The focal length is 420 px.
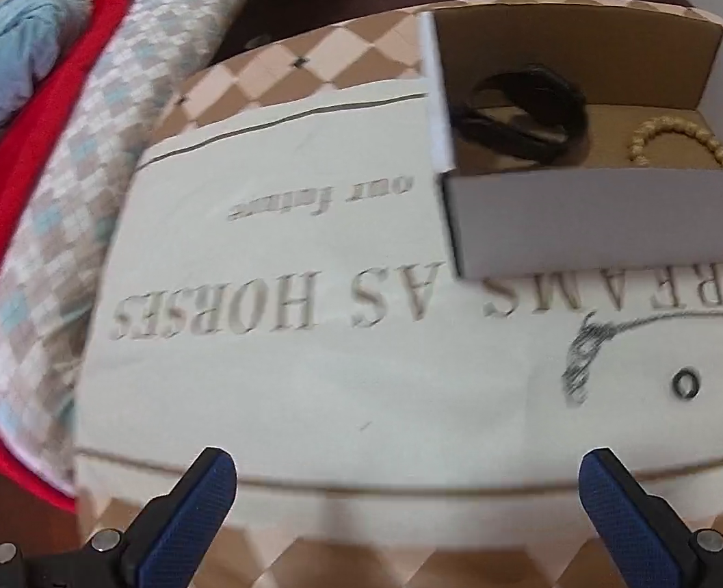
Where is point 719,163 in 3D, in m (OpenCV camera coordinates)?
(0.206, -0.083, 0.171)

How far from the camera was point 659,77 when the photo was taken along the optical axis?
180mm

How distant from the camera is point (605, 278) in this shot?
0.549ft

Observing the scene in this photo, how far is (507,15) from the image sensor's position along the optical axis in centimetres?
17.2

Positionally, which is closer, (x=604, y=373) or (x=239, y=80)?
(x=604, y=373)

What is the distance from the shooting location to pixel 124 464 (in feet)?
0.65

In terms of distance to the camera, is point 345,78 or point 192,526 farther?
point 345,78

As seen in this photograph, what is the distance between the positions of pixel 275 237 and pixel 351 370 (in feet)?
0.30

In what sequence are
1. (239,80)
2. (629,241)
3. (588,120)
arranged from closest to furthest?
(629,241) → (588,120) → (239,80)

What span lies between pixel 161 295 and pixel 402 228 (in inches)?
5.89

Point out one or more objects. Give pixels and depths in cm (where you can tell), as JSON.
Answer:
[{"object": "beaded bracelet", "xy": [680, 137]}, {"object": "printed cloth", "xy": [280, 383], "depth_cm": 19.0}, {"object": "black bracelet", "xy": [522, 116]}, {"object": "cardboard box", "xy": [620, 220], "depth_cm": 13.5}]

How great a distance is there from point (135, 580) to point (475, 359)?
0.15 meters

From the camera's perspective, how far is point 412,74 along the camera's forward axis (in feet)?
0.85

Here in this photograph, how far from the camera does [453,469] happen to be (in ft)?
0.50

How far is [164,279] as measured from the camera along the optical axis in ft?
0.80

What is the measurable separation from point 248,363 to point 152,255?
0.12m

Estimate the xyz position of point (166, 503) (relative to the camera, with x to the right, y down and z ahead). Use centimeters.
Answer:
(-4.6, 4.6, 8.0)

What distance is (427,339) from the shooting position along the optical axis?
18.0cm
